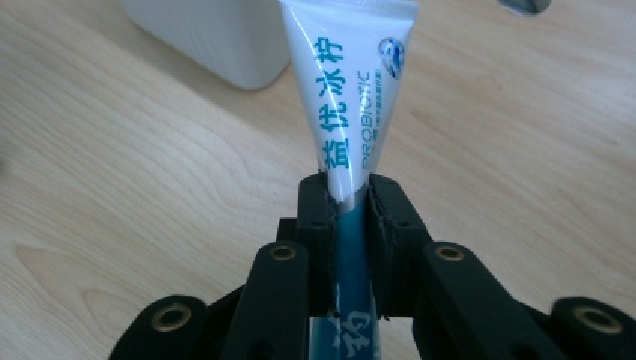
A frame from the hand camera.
1. Along the optical axis, what's the offset from pixel [285, 287] to pixel [422, 159]? Answer in cm. Round it. Leave out the unit.
17
2. Let me check the distance from pixel [581, 290] to pixel [606, 249]. Answer in cm. Round it. Leave out the unit.
3
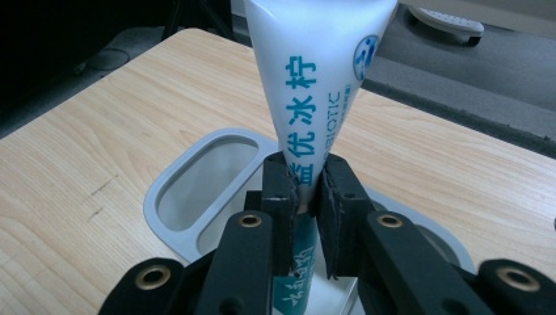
3. Along the optical axis, what's the offset from pixel [311, 211] to pixel [540, 124]? Answer in cm. Round it. Leave out the unit.
107
4. Let me check the distance from pixel [409, 34] to pixel [373, 155]. Answer in cm. Round it. Leave out the unit.
159
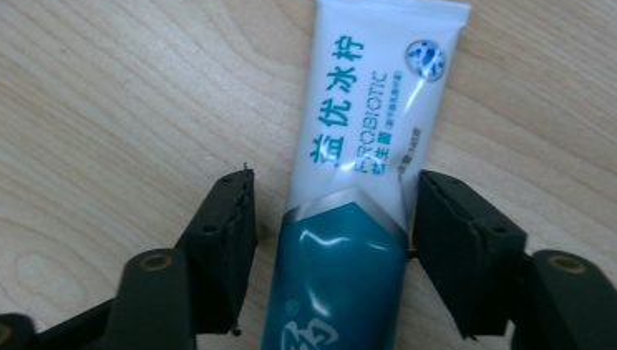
5. Let me check the distance from pixel [526, 72] to pixel [584, 155]. Answer in cm. Round it. Leave out the unit.
3
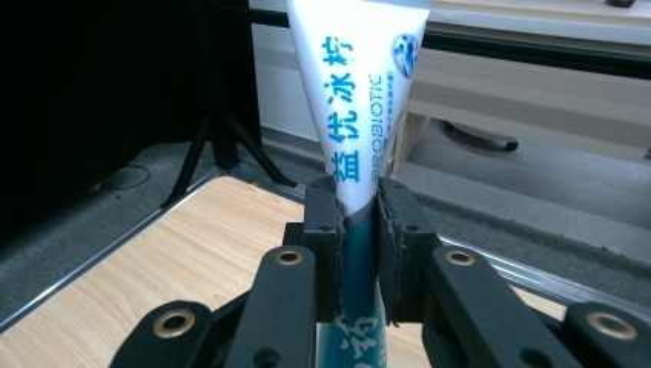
6. Let me check the distance from pixel [140, 167] to pixel [404, 138]. Answer in cm. Round it. Leave out the unit.
127
